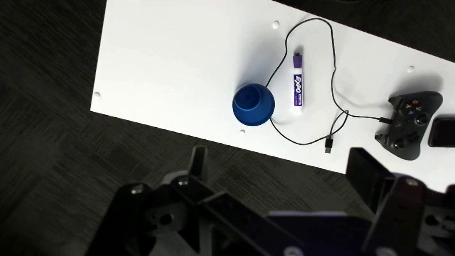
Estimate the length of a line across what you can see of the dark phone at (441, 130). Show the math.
Physical size ≈ 7.0 cm
Edges: (441, 116), (441, 147)
Apparent size = 147 − 116 = 31 px
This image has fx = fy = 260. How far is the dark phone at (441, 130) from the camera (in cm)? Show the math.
Distance = focal length × physical size ÷ apparent size = 260 × 7.0 ÷ 31 = 58.7 cm
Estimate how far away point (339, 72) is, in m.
0.532
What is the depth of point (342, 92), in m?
0.544
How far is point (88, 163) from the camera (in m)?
1.219
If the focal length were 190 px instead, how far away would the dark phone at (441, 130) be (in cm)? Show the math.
Distance = focal length × physical size ÷ apparent size = 190 × 7.0 ÷ 31 = 42.9 cm
